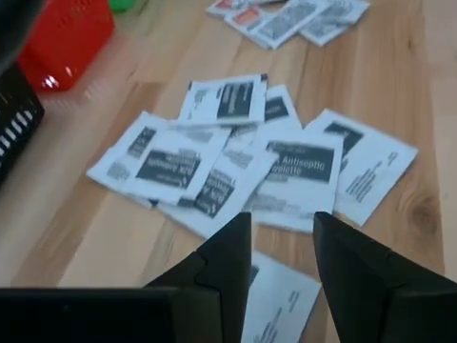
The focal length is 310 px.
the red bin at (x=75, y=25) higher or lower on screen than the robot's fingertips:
Higher
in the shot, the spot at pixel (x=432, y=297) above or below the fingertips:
Below
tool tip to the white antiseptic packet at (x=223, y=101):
10.7 cm
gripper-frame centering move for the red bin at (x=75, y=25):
Left by 15.8 cm, up by 8.4 cm
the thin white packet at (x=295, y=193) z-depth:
14.5 cm
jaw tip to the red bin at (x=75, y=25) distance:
25.2 cm
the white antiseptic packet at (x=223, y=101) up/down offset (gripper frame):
Up by 3.3 cm
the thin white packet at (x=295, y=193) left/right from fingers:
Right by 0.8 cm
